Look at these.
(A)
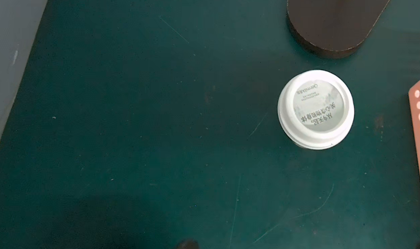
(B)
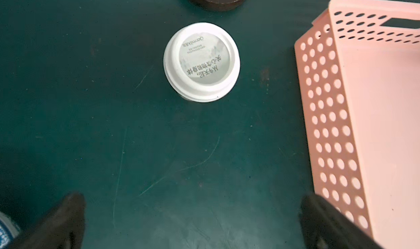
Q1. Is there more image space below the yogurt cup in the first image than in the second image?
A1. No.

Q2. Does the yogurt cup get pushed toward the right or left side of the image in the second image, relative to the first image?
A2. Left.

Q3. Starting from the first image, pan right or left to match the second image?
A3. Right.

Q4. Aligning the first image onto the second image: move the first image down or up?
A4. Up.

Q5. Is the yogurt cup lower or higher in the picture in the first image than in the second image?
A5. Lower.

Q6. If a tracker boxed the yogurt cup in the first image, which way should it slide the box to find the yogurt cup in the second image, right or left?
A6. Left.

